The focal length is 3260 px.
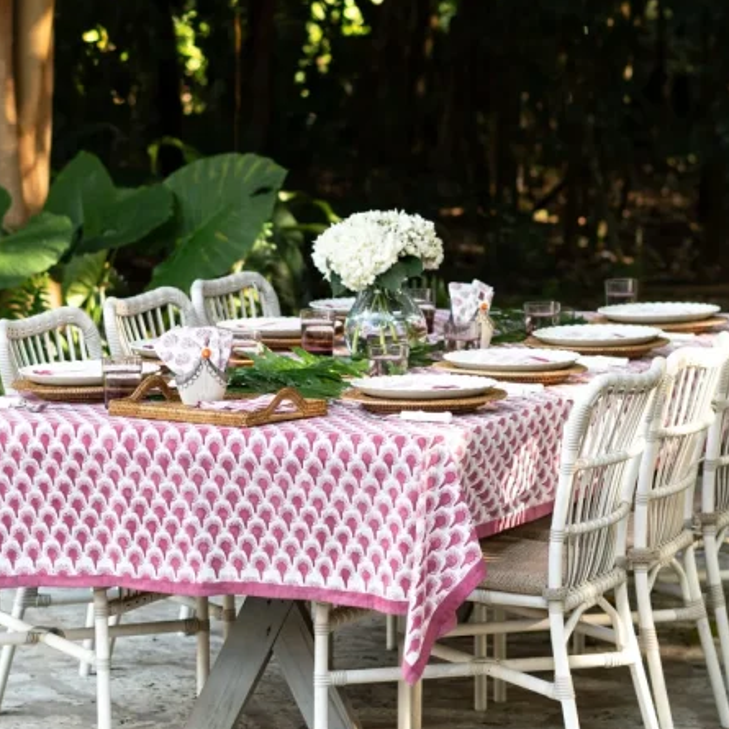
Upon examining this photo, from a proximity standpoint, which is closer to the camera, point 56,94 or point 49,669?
point 49,669

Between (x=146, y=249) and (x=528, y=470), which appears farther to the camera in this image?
(x=146, y=249)

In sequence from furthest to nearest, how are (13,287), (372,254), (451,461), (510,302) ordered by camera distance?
1. (510,302)
2. (13,287)
3. (372,254)
4. (451,461)

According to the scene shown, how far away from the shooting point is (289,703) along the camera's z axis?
7388 millimetres

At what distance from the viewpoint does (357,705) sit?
24.4 ft

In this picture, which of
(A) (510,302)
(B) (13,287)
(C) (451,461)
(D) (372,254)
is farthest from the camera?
(A) (510,302)

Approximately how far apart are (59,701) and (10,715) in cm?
20

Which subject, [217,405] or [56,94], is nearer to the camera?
[217,405]

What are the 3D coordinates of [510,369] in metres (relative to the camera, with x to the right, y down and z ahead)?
(0.31, 0.01, 6.92)

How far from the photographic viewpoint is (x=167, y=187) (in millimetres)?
12556

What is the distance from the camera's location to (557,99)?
19.0m

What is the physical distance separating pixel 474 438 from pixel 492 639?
2.27 m

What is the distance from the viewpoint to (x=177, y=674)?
779 cm

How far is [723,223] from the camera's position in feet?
62.0

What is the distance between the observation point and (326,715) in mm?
6094

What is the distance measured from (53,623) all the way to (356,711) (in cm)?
156

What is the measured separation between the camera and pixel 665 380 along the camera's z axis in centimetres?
633

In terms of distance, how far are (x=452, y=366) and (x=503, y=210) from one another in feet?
39.5

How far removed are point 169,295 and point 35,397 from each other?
198 centimetres

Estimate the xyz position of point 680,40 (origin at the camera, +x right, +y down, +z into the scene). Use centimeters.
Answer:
(180, -185, 1855)

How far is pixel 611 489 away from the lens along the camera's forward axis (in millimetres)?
6289

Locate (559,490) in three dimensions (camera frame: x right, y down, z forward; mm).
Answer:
(356, 231, 5954)

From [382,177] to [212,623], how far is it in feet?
33.5
